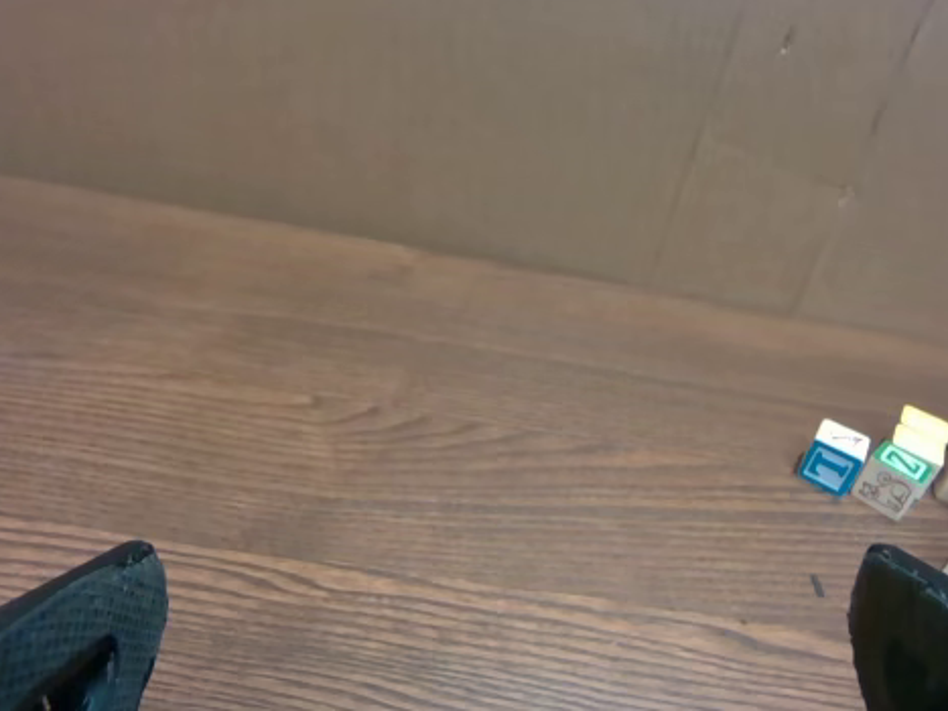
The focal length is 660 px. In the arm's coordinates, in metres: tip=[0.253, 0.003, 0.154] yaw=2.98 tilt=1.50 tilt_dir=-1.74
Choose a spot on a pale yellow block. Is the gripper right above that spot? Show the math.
Pale yellow block: pixel (914, 417)
Going straight down, the gripper lands: below the picture
Gap right in the picture ≈ 0.309 m
Gap up in the picture ≈ 0.294 m
Picture right, in the arm's axes = (cos(yaw), sin(yaw)) = (cos(2.98), sin(2.98)) = (-0.987, 0.161)
Picture up, in the arm's axes = (-sin(yaw), cos(yaw)) = (-0.161, -0.987)
Move = gap right × picture right + gap up × picture up = 0.309 × (-0.987, 0.161) + 0.294 × (-0.161, -0.987) = (-0.352, -0.240) m
Goal = tip + move = (0.253, 0.003) + (-0.352, -0.240) = (-0.099, -0.237) m
Distance to move = √((-0.352)² + (-0.240)²) = 0.426 m
Lined up (within 0.02 m)? 0.426 ≥ 0.02, so no
